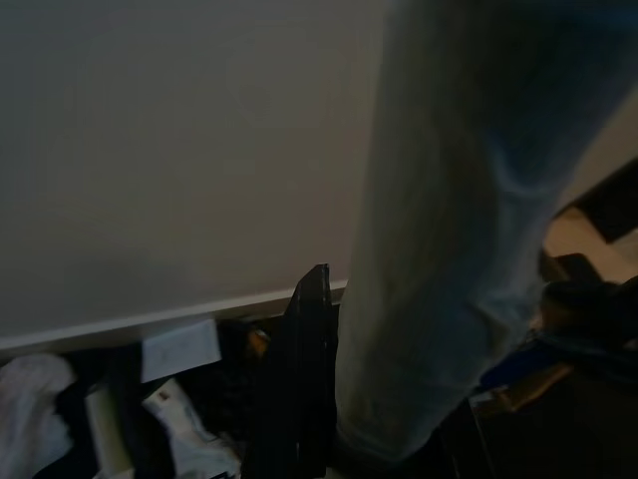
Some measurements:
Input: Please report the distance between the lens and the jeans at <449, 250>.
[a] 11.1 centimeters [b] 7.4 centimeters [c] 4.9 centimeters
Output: c
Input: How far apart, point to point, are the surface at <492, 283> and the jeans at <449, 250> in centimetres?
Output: 0.8 centimeters
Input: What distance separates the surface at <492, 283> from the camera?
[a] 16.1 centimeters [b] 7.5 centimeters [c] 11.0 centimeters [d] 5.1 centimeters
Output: d
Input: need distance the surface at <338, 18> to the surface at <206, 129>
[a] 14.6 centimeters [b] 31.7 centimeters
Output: a
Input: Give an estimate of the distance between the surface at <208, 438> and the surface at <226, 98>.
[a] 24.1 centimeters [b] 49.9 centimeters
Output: b
